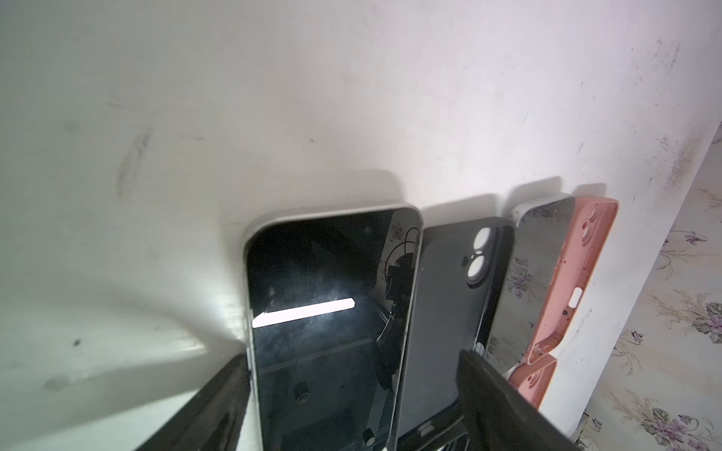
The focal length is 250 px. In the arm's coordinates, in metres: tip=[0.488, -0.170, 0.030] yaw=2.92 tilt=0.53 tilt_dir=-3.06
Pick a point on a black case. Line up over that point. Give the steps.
Black case: at (444, 297)
Where the gripper would land: (339, 339)
Offset right in the image ≈ 0.066 m
Offset up in the image ≈ -0.003 m
Image right, in the arm's axes = (cos(yaw), sin(yaw)) = (cos(2.92), sin(2.92)) = (-0.976, 0.220)
Image up, in the arm's axes = (-sin(yaw), cos(yaw)) = (-0.220, -0.976)
Move = offset right × image right + offset up × image up = 0.066 × (-0.976, 0.220) + (-0.003) × (-0.220, -0.976) = (-0.064, 0.017) m
Goal = tip + move = (0.488, -0.170) + (-0.064, 0.017) = (0.424, -0.153) m
Length of the move = √((-0.064)² + 0.017²) = 0.066 m
Lined up to begin with (within 0.02 m)? 0.066 ≥ 0.02, so no
